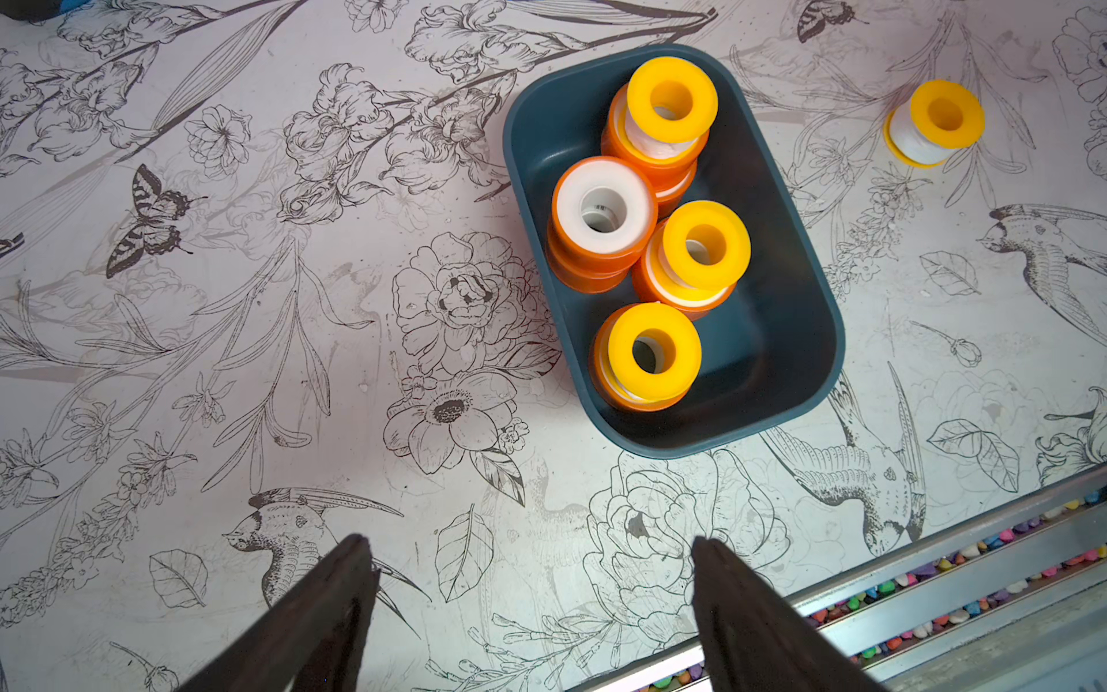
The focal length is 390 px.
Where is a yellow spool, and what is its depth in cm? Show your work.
Pixel: (670, 85)
Opposite edges: (630, 79), (713, 121)
Size in pixels = √((713 - 630)² + (121 - 79)²) = 93 px
Real size ≈ 5.9 cm
Distance from the camera = focal length × real size / size in pixels = 390 × 5.9 / 93 = 24.7 cm
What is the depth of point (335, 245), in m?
0.312
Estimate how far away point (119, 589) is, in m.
0.265
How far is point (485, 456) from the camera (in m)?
0.281
